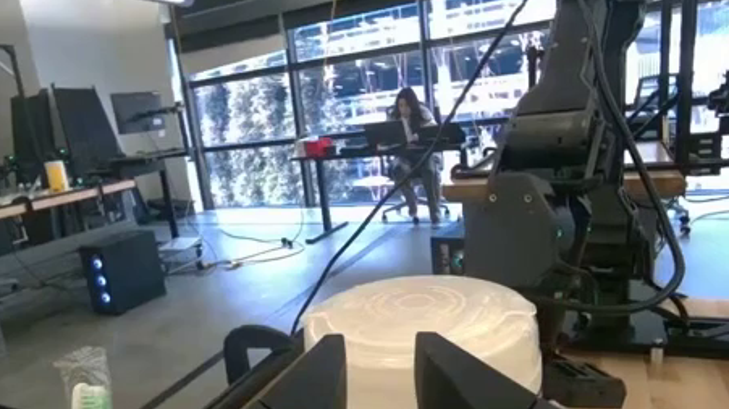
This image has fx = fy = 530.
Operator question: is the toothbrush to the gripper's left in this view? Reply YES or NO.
YES.

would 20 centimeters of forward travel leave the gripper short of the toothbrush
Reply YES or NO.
NO.

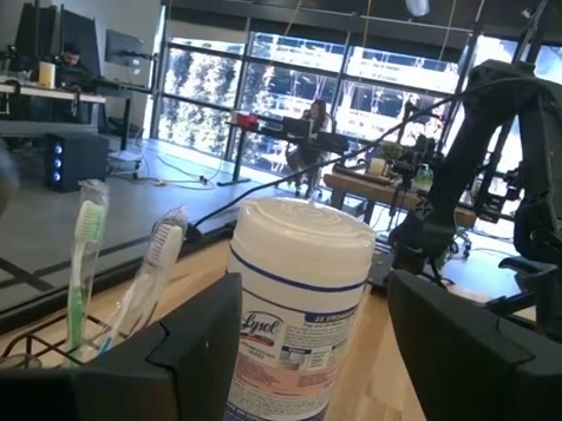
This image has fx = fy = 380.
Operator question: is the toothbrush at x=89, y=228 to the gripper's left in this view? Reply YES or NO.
YES.

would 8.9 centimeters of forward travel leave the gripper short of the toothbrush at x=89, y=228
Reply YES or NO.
YES.

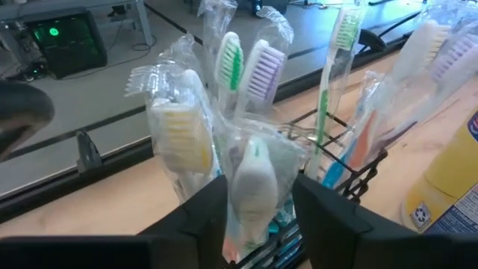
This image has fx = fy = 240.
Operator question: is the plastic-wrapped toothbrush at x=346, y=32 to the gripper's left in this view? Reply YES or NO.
NO.

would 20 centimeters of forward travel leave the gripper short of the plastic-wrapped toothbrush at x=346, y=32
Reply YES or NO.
NO.

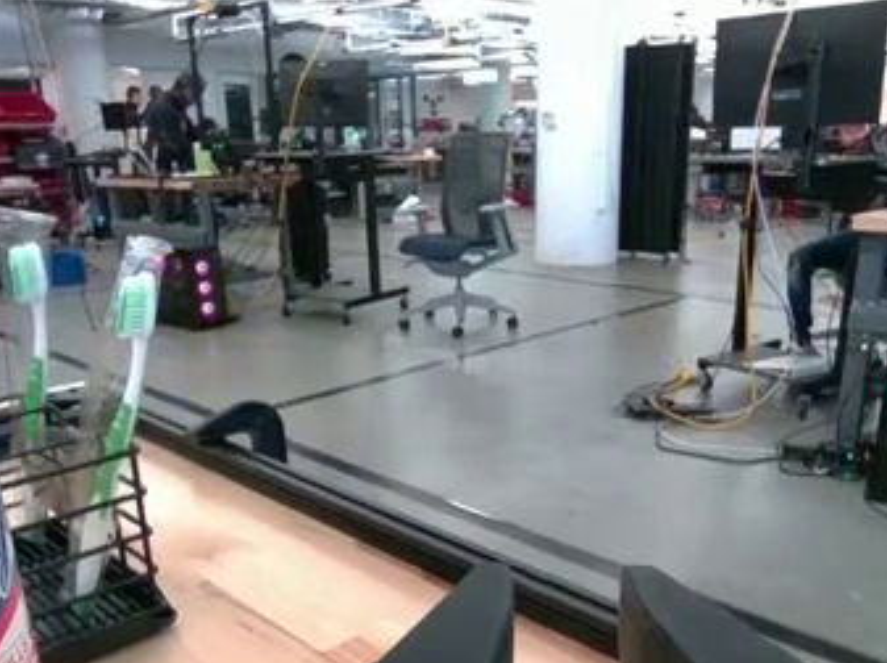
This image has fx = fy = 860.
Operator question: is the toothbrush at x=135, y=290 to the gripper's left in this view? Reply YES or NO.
YES.

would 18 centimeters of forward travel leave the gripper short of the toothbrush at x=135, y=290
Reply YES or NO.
YES.

